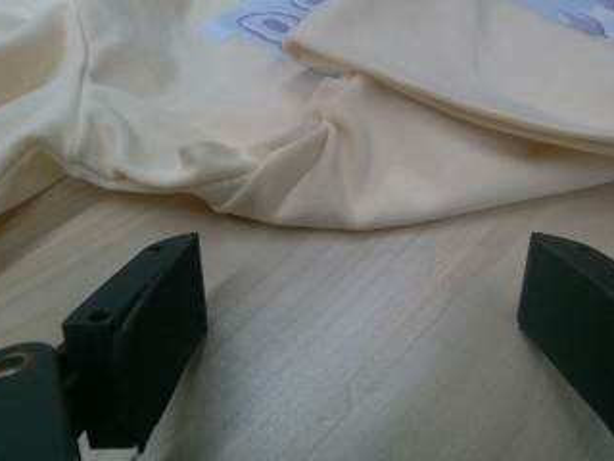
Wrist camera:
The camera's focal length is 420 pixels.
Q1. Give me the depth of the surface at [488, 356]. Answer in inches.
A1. 3.7in

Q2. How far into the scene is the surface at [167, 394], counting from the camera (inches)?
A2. 2.8in

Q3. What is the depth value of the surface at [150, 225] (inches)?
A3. 4.6in

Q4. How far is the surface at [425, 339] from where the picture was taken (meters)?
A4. 0.097m

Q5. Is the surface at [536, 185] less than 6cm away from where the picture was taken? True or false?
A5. false

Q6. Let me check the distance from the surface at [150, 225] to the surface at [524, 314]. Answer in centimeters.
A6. 9.9cm

